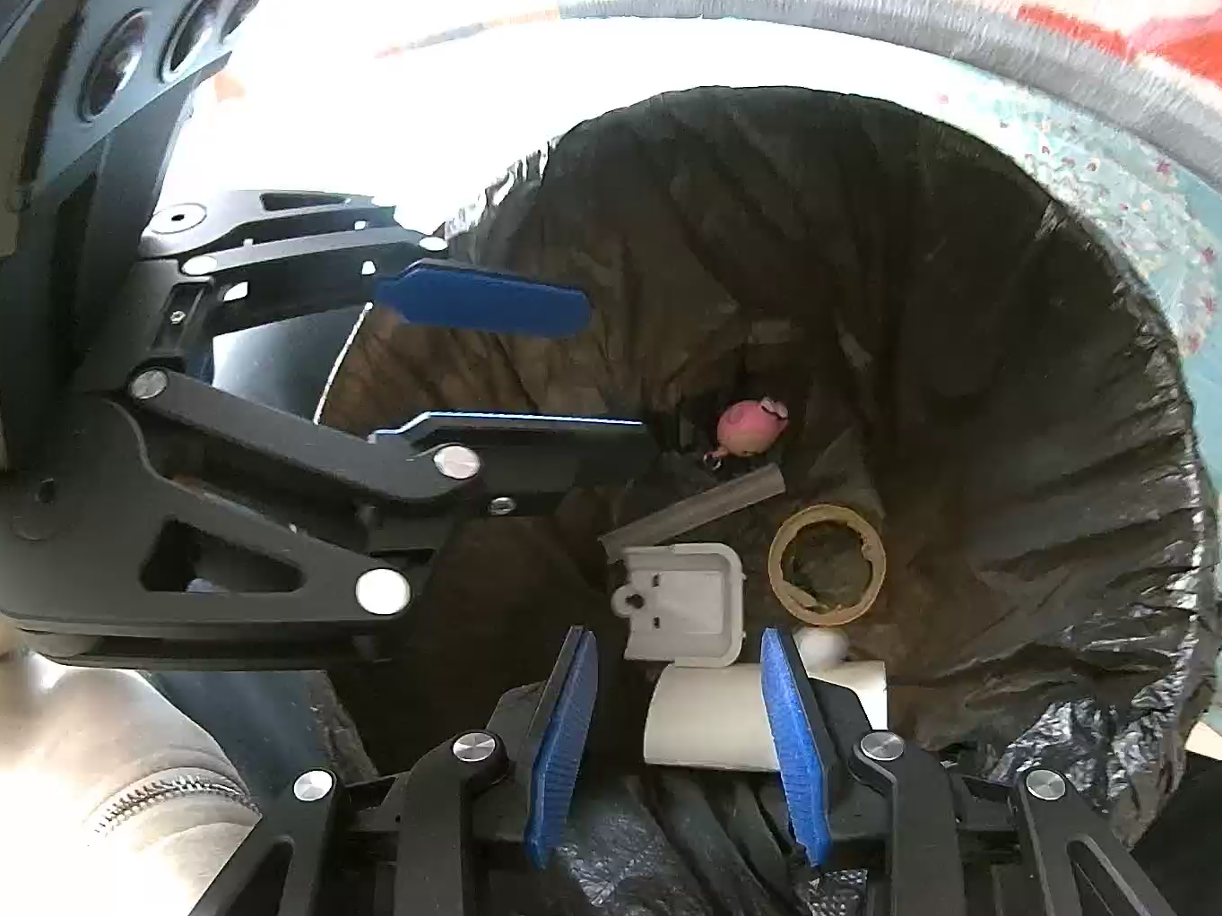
To place the grey bar at the black bag @ (x=1094, y=376), the robot would have to move it horizontally to the right in the image.
To place the white tube at the black bag @ (x=1094, y=376), the robot would have to move it horizontally to the right in the image.
The side of the image the pink charm must move toward to reach the black bag @ (x=1094, y=376) is the right.
camera-frame move from the grey plastic case @ (x=686, y=602) to the black bag @ (x=1094, y=376): 3.5 inches right, 2.8 inches up and 6.4 inches back
Considering only the image's vertical axis, the way the white tube lies from the black bag @ (x=1094, y=376) is down.
the depth move for the black bag @ (x=1094, y=376) to reach the pink charm, relative to the camera, is farther
The white tube is the target; the vertical direction the pink charm needs to travel in the image is down.
